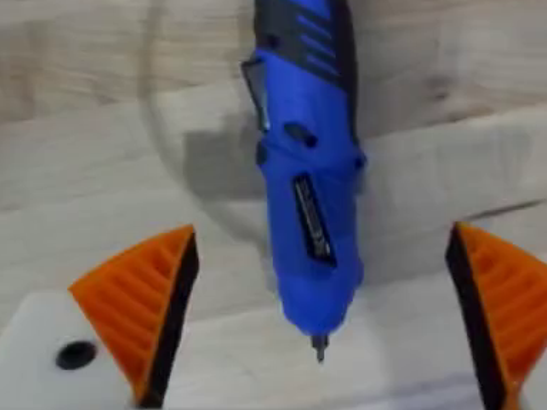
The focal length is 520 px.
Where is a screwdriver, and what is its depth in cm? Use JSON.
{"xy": [306, 156], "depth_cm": 24.9}
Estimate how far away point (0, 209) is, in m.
0.29
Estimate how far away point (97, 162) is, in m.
0.28
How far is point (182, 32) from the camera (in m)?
0.27
